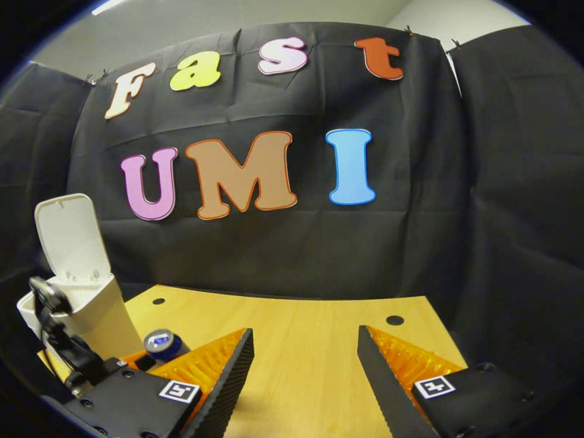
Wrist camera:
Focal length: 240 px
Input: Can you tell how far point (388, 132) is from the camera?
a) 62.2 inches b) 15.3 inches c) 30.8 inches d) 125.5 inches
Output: c
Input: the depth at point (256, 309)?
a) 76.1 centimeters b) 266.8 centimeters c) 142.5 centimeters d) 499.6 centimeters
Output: a
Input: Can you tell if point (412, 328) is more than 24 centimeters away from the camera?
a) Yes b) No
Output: a
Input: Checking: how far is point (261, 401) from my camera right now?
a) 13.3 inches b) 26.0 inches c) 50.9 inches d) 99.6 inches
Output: a
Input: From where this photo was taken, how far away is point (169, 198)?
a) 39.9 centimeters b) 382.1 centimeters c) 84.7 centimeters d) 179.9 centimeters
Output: c
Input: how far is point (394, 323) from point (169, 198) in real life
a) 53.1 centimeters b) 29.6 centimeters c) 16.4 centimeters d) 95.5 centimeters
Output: d
